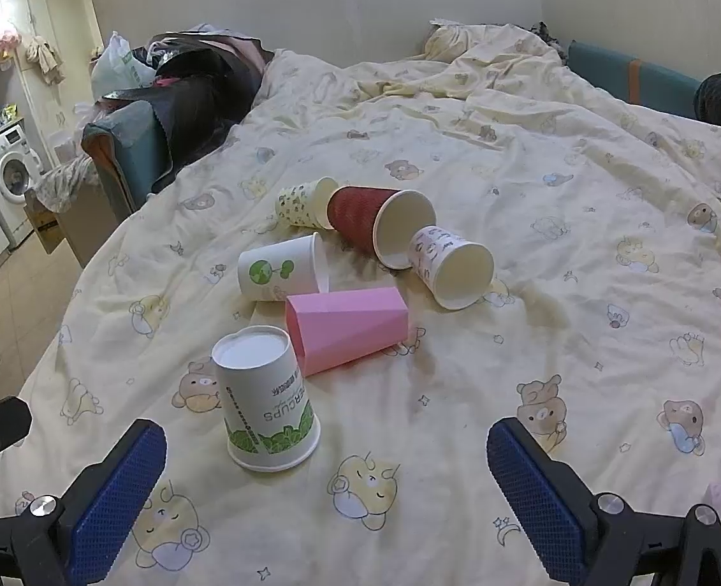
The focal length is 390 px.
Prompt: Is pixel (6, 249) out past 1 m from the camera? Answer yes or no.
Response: yes

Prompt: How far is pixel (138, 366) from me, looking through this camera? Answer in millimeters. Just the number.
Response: 340

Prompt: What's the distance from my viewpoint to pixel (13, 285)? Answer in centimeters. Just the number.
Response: 153.9

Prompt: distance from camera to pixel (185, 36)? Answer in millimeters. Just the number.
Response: 1145

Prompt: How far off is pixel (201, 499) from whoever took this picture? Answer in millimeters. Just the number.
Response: 223

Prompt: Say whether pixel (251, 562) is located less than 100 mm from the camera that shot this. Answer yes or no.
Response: no

